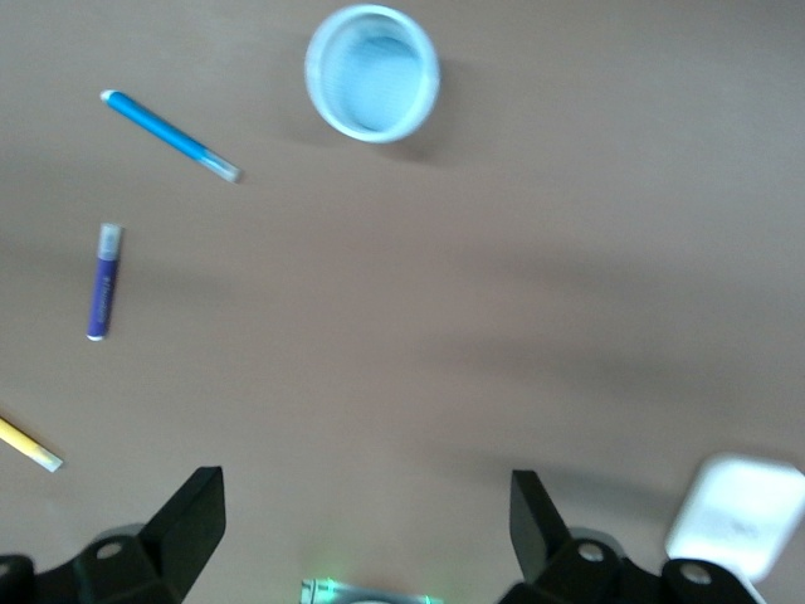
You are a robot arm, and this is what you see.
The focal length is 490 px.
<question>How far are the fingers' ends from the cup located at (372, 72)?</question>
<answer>36.4 centimetres</answer>
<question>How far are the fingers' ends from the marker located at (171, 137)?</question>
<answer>40.8 centimetres</answer>
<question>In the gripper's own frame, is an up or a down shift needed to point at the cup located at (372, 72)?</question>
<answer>up</answer>
